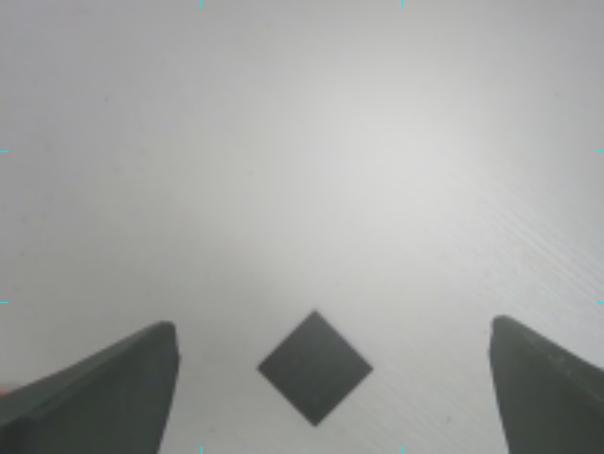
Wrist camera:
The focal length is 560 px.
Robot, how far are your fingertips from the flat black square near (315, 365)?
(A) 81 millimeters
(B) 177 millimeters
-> B
